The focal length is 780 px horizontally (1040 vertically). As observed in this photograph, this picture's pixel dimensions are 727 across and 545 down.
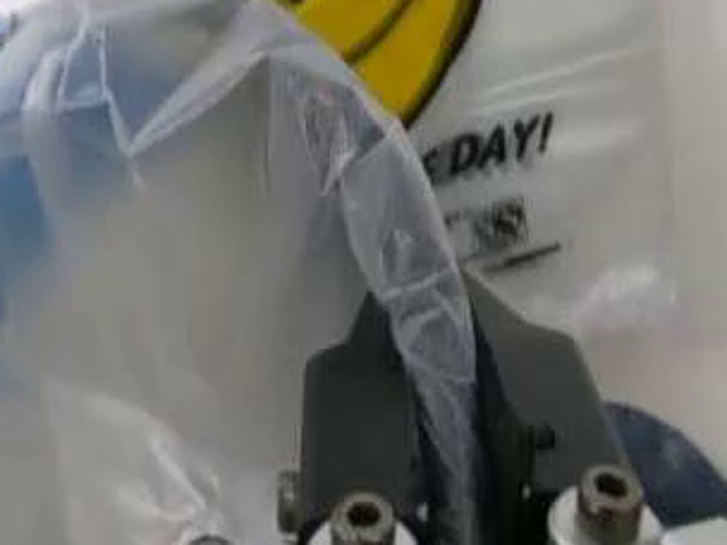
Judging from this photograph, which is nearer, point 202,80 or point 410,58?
point 202,80

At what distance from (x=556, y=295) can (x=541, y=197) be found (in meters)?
0.05

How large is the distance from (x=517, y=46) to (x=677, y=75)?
8.7cm

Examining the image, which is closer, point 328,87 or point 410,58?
point 328,87

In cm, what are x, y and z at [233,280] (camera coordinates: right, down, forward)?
(-2.5, 0.1, 14.7)

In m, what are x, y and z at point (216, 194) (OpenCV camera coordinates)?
(-0.027, -0.011, 0.142)

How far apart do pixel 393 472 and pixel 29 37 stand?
10.3 cm

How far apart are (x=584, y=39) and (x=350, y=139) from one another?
297 millimetres

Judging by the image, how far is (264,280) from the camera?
143 millimetres

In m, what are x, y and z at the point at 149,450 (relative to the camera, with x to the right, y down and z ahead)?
(-0.047, 0.029, 0.168)

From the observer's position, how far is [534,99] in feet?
1.32

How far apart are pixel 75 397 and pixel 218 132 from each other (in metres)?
0.06

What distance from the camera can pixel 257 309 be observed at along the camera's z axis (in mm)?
147

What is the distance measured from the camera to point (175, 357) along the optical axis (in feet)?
0.52

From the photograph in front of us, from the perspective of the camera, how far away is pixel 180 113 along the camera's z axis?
0.14 meters

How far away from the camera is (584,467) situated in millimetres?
88

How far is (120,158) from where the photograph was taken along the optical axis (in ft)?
0.48

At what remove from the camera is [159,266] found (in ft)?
0.50

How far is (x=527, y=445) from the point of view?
0.09m

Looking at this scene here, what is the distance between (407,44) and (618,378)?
0.22 m
